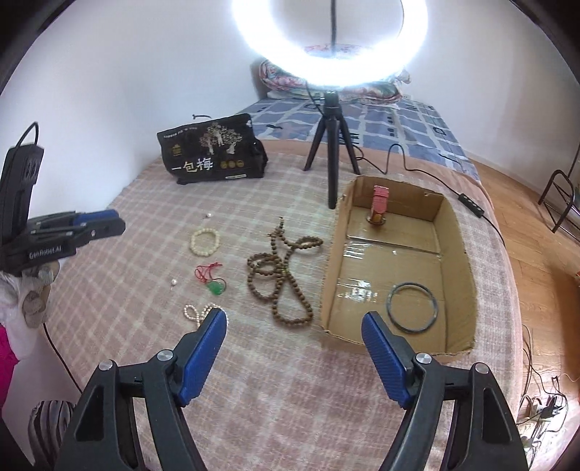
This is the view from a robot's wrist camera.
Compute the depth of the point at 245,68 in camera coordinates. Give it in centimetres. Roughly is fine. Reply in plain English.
The point at 245,68 appears at a camera distance of 83 centimetres.
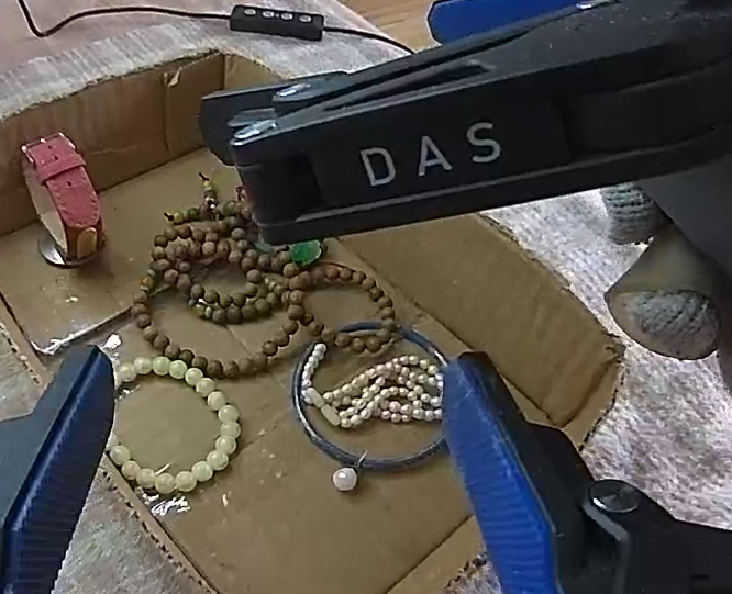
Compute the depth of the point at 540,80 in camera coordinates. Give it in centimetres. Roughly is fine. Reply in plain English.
The point at 540,80 appears at a camera distance of 8 centimetres.
